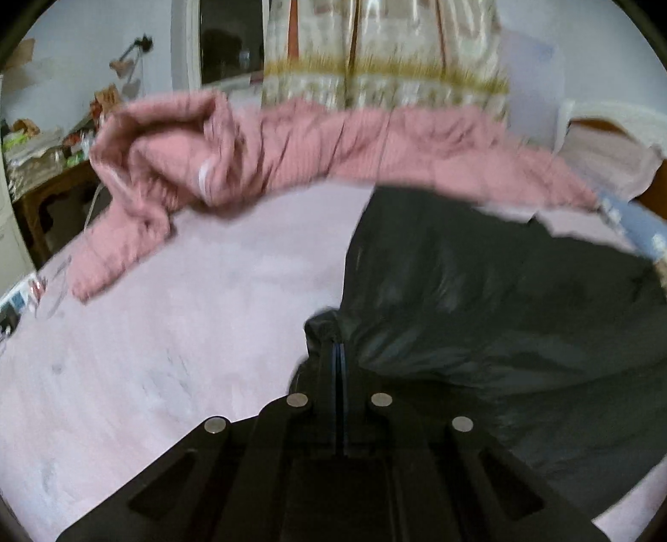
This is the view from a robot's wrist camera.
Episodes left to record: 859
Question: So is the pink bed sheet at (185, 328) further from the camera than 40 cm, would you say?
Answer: no

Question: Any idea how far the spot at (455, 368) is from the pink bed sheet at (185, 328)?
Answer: 23.6 cm

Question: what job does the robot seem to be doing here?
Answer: Handling or folding dark fabric on a bed

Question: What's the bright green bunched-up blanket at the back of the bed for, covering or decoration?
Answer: The bunched-up blanket at the back of the bed is pink, not green, and its purpose isn't clear from the photo.

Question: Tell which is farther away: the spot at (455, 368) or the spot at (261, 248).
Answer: the spot at (261, 248)

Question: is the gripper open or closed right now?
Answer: Looks closed

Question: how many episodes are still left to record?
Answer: 859 episodes

